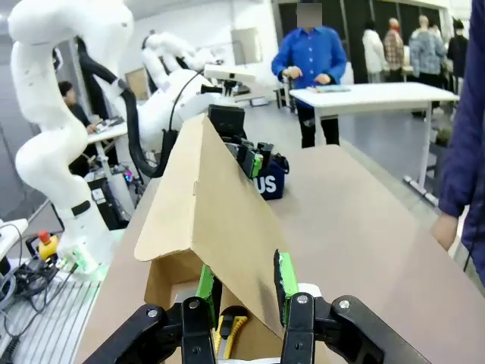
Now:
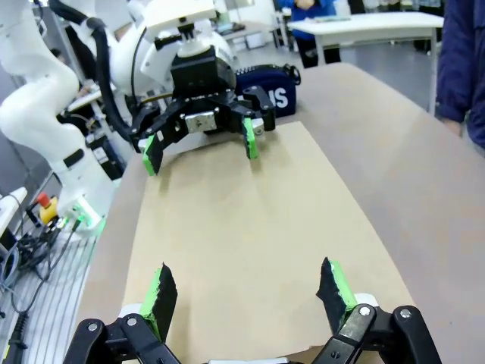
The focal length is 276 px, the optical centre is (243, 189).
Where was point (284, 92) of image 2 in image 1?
[273, 179]
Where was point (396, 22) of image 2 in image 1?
[395, 95]
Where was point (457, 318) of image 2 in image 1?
out of view
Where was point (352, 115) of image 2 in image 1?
[332, 204]
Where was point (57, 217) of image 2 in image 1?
[55, 256]
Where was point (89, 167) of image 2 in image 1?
[92, 218]
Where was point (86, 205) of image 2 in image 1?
[86, 252]
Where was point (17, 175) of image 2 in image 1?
[14, 197]
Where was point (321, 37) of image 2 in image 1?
[320, 109]
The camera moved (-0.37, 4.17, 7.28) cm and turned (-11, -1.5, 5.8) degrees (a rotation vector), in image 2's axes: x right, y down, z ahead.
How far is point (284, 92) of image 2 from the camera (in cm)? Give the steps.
Same point in image 1: (273, 179)
Lens distortion: too large to triangulate
Estimated depth ≈ 49.9 cm
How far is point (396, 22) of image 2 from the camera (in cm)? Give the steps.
Same point in image 1: (395, 95)
Lens distortion: too large to triangulate
Estimated depth ≈ 126.1 cm
